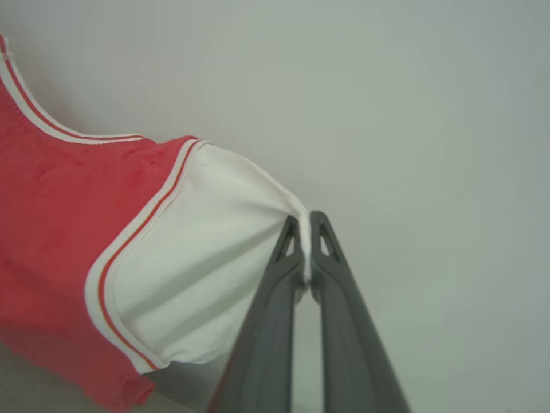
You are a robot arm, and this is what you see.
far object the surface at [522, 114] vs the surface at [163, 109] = surface at [163, 109]
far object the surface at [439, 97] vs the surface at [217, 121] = surface at [217, 121]
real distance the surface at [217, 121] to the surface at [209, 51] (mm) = 56
